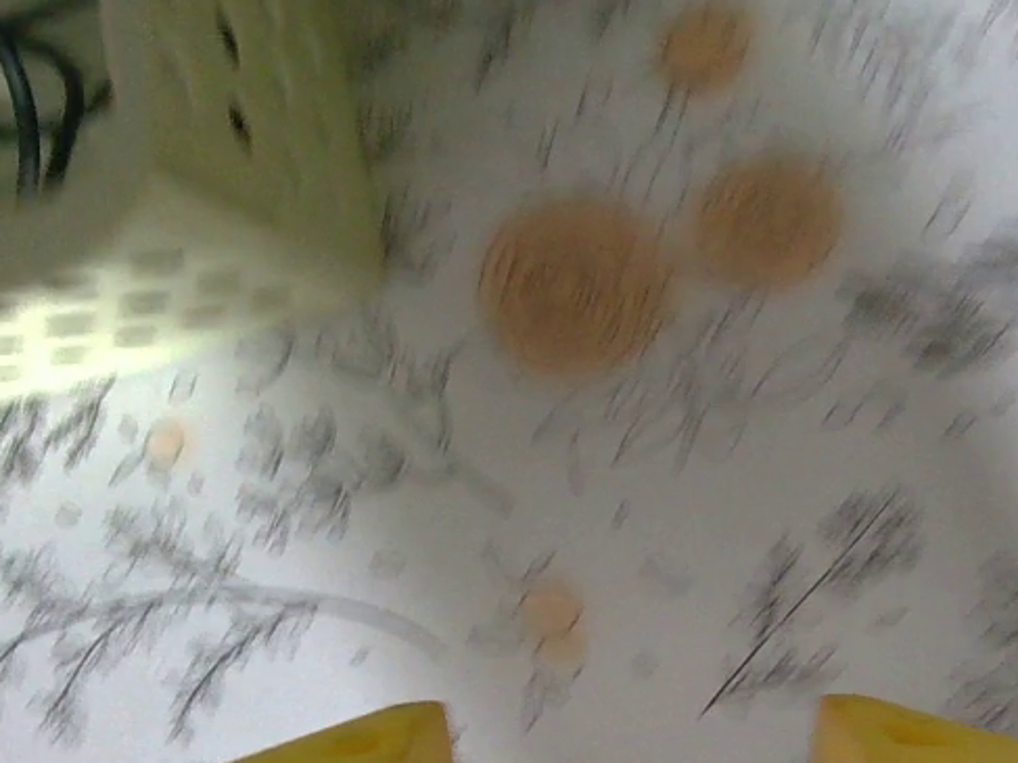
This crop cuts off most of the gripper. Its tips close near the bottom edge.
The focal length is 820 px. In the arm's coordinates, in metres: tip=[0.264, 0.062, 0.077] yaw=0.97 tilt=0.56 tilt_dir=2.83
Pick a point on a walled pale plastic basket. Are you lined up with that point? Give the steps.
Walled pale plastic basket: pixel (216, 216)
Going straight down, the gripper lands at: (690, 644)
Gap right in the image ≈ -0.055 m
Gap up in the image ≈ 0.066 m
Image right, in the arm's axes = (cos(yaw), sin(yaw)) = (cos(0.97), sin(0.97)) = (0.565, 0.825)
Image up, in the arm's axes = (-sin(yaw), cos(yaw)) = (-0.825, 0.565)
Move = gap right × image right + gap up × image up = -0.055 × (0.565, 0.825) + 0.066 × (-0.825, 0.565) = (-0.086, -0.008) m
New position = tip + move = (0.264, 0.062) + (-0.086, -0.008) = (0.178, 0.054) m
Length of the move = √((-0.086)² + (-0.008)²) = 0.086 m
Lined up (within 0.02 m)? 0.086 ≥ 0.02, so no
